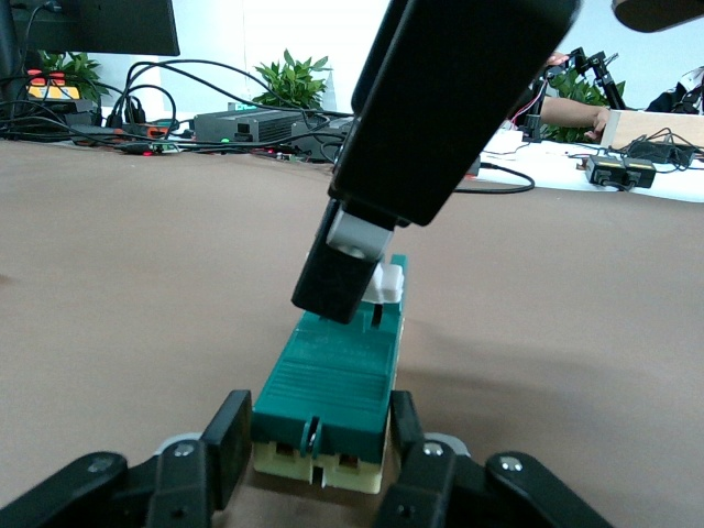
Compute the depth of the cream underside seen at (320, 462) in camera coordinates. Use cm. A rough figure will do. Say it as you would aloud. fourteen centimetres
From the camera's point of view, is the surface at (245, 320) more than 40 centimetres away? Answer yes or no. no
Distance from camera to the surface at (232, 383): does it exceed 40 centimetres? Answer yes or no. no
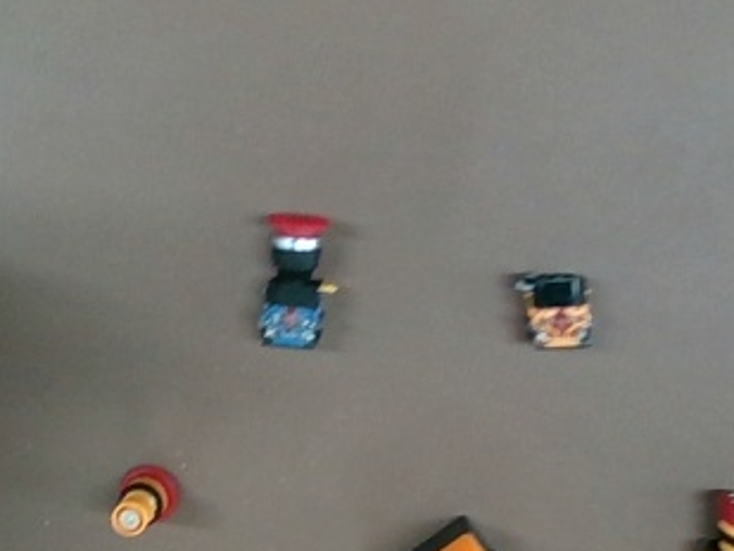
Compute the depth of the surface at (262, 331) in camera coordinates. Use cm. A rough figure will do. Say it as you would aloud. fifty-five centimetres
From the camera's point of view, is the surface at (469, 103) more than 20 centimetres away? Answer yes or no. yes
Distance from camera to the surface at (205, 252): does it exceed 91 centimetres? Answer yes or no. no
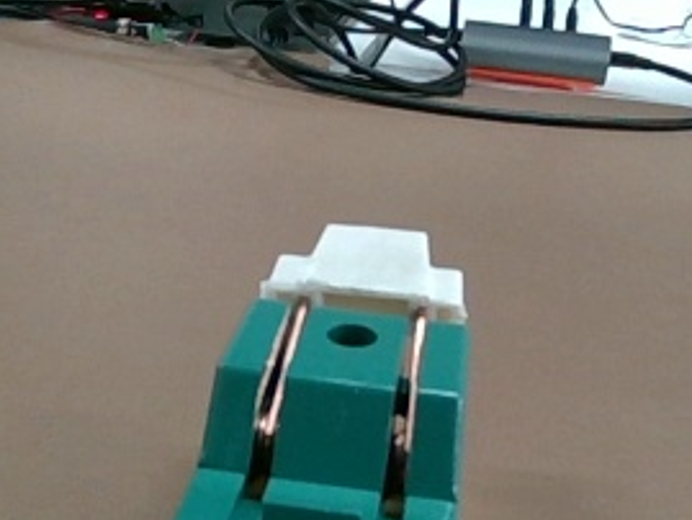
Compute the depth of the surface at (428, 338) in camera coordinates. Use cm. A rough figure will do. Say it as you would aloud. eighteen centimetres
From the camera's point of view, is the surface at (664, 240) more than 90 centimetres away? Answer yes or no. no
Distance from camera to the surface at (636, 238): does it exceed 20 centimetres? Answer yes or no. yes
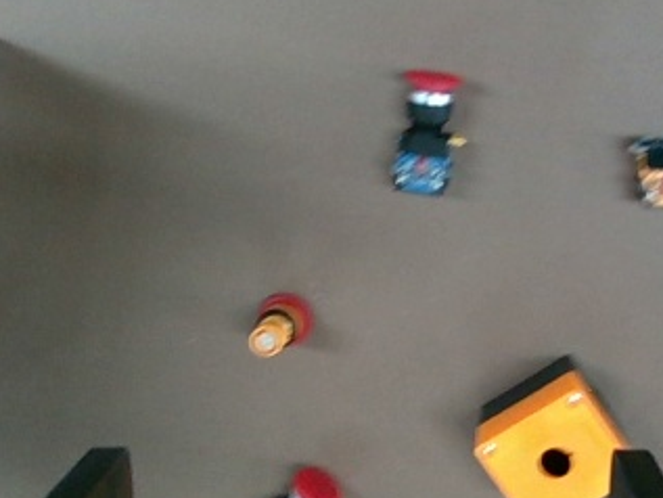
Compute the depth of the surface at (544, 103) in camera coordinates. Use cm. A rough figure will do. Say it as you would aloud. fifty-two centimetres
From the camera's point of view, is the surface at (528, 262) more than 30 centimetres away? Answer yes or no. yes
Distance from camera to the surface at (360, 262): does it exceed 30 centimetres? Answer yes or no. yes
